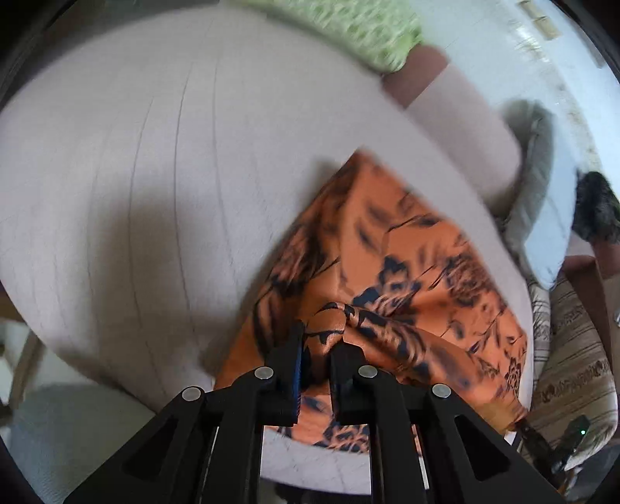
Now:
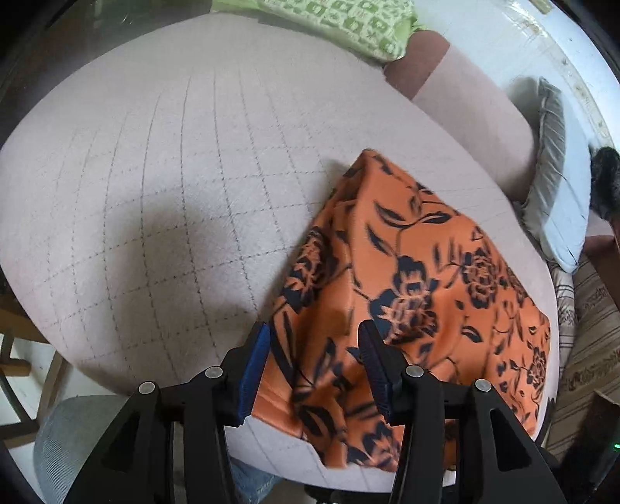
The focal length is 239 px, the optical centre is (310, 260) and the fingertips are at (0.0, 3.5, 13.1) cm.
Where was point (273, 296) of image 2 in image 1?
[257, 286]
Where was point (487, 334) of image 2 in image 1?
[466, 336]
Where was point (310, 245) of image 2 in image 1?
[298, 236]
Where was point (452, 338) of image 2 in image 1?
[431, 338]
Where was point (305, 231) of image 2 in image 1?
[292, 224]
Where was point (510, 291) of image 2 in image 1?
[491, 296]
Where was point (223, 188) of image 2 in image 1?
[214, 177]
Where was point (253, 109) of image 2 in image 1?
[251, 105]
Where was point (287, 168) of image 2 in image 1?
[279, 163]
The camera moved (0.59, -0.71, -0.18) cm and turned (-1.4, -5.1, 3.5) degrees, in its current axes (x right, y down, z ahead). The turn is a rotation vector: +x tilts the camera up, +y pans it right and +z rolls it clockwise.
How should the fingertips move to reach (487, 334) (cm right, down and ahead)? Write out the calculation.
In image 1: (466, 336)
Lens distortion: too large to triangulate
Depth ≈ 16.8 cm
Right of the camera ≈ 16.3 cm
Down from the camera ≈ 6.9 cm
Offset = (right, down, depth) - fingertips = (16.3, 6.9, 16.8) - (0.0, 3.5, 13.1) = (16.3, 3.4, 3.7) cm
If I closed now, would that point be between the fingertips? no
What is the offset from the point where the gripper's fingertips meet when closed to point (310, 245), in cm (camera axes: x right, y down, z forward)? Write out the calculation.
In image 1: (298, 236)
Lens distortion: too large to triangulate
Depth ≈ 17.3 cm
Right of the camera = (x - centre x) * depth / focal length = (310 - 310) * 17.3 / 239 = 0.0 cm
Down from the camera = (y - centre y) * depth / focal length = (245 - 260) * 17.3 / 239 = -1.1 cm
Offset = (right, down, depth) - fingertips = (0.0, -1.1, 17.3) - (0.0, 3.5, 13.1) = (0.0, -4.6, 4.2) cm
If I closed now, would that point be between the fingertips? no
